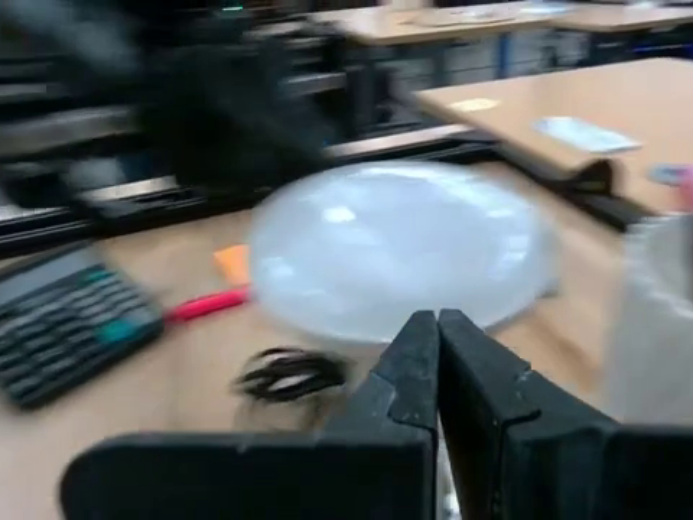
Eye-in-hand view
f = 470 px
(1) Estimate the camera's range to pixel (598, 181).
[a] 27 cm
[b] 87 cm
[c] 48 cm
[d] 157 cm
Solution: [c]
(2) What's the camera depth reading for pixel (387, 384)?
[a] 7 cm
[b] 15 cm
[c] 3 cm
Solution: [a]
(3) Check which of pixel (228, 107) and pixel (532, 338) is farther from the camera.
[a] pixel (532, 338)
[b] pixel (228, 107)
Solution: [a]
